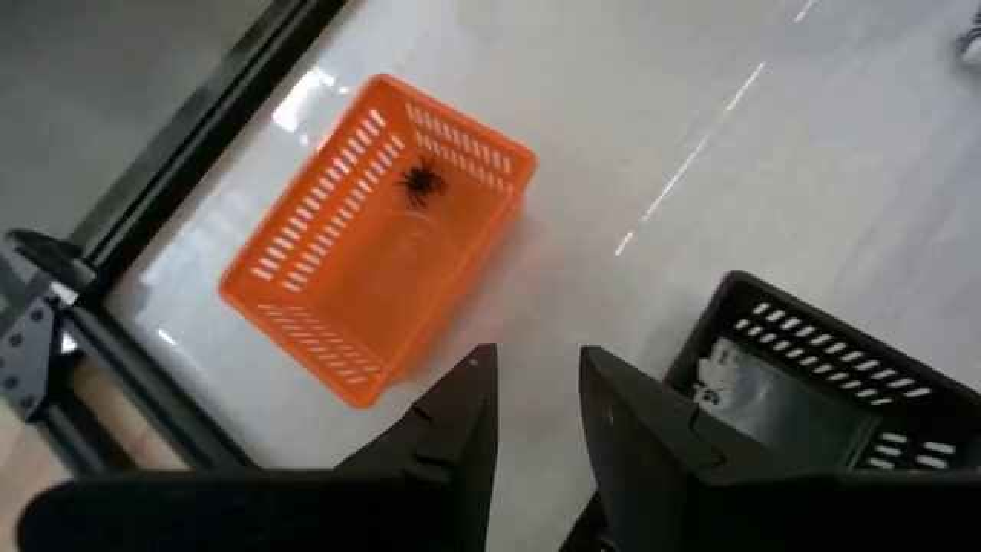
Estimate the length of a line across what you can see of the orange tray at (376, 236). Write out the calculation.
Physical size ≈ 15.2 cm
Opposite edges: (293, 356), (471, 118)
Apparent size = √((471 - 293)² + (356 - 118)²) = 297 px
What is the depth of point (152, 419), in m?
0.304
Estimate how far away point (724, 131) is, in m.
0.292
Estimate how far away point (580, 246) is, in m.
0.293
